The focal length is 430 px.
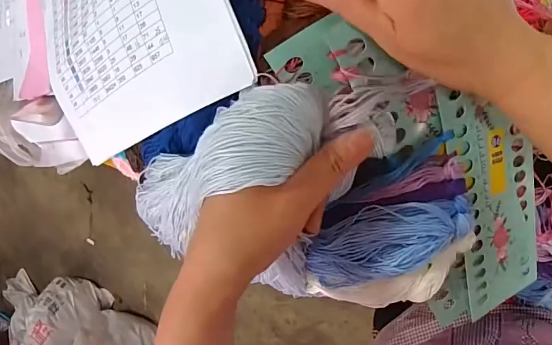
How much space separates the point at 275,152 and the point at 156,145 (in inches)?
6.04

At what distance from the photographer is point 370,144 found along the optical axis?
0.806 ft

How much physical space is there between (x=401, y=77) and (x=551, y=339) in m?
0.391

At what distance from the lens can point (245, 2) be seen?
1.005 ft

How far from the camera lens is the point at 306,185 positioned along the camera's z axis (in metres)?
0.235

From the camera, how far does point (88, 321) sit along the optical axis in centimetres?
143.6

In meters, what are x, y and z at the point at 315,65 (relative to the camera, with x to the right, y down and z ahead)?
(0.025, -0.074, 0.289)

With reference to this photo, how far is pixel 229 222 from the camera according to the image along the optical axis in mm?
230

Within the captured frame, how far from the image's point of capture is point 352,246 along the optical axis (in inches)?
11.32

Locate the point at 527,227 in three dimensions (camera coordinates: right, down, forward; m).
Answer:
(0.204, 0.041, 0.305)

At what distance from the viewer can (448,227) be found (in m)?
0.270

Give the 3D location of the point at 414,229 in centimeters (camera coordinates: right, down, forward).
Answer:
(9.1, 3.7, 26.9)

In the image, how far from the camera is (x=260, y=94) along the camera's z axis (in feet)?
0.797

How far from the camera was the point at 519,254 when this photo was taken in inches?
12.10
